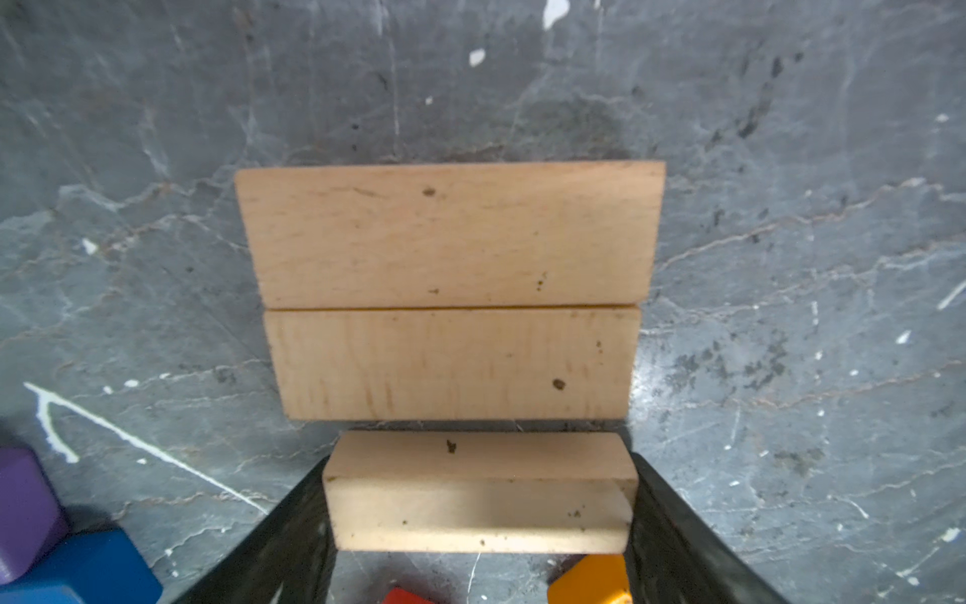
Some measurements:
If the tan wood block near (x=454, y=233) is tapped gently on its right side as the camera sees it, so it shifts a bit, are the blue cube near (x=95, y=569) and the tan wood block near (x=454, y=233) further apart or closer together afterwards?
closer together
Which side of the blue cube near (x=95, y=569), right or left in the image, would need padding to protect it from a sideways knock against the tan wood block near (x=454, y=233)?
right
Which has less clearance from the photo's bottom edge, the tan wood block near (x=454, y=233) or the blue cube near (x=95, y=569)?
the blue cube
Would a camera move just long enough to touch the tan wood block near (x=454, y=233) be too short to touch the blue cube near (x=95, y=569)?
yes
